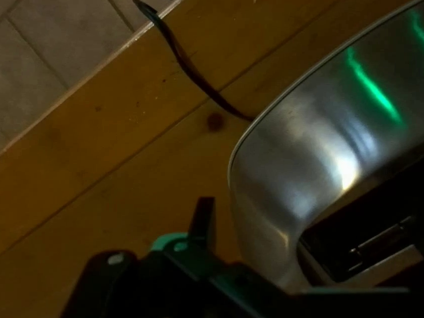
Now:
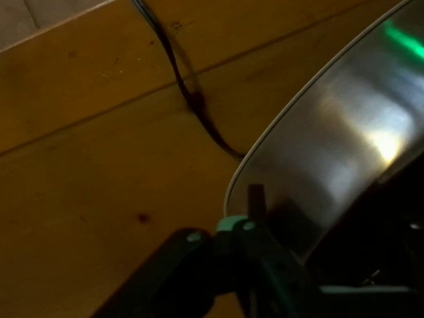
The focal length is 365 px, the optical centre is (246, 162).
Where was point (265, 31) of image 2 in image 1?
[262, 43]
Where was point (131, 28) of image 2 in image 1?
[142, 73]
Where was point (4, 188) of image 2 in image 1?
[75, 232]
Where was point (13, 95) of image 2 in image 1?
[60, 155]
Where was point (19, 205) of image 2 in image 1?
[91, 243]
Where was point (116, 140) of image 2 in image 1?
[156, 171]
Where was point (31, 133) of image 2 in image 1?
[84, 182]
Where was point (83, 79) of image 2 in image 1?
[114, 127]
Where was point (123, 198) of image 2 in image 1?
[175, 217]
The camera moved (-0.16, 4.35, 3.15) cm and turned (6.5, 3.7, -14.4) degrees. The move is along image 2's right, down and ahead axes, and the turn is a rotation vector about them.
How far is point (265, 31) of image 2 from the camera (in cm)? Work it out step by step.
Same point in image 1: (262, 43)
Lens distortion: small
Corrected for the turn = (262, 43) rotated by (-6.5, -3.7, 14.4) degrees = (262, 92)
Disparity in y = 92 - 31 = 61 px
Pixels from centre = 92 - 162 = -70 px
Depth = (focal length * move down - pixels from centre * move ahead) / disparity = (365 * 4.35 - (-70) * 3.15) / 61 = (1587.75 - (-220.5)) / 61 = 1808.25 / 61 = 29.6 cm
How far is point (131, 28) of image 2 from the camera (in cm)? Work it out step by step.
Same point in image 1: (142, 73)
Lens distortion: small
Corrected for the turn = (142, 73) rotated by (-6.5, -3.7, 14.4) degrees = (140, 89)
Disparity in y = 89 - 28 = 61 px
Pixels from centre = 89 - 162 = -73 px
Depth = (focal length * move down - pixels from centre * move ahead) / disparity = (365 * 4.35 - (-73) * 3.15) / 61 = (1587.75 - (-229.95)) / 61 = 1817.7 / 61 = 29.8 cm
